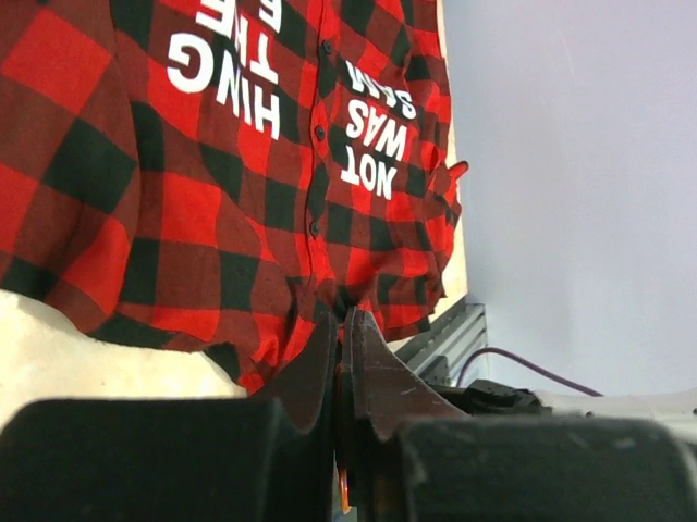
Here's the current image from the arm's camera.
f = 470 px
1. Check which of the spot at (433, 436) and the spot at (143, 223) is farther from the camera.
the spot at (143, 223)
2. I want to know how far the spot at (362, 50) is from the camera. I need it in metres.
approximately 0.481 meters
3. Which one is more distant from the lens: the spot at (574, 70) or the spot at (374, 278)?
the spot at (574, 70)
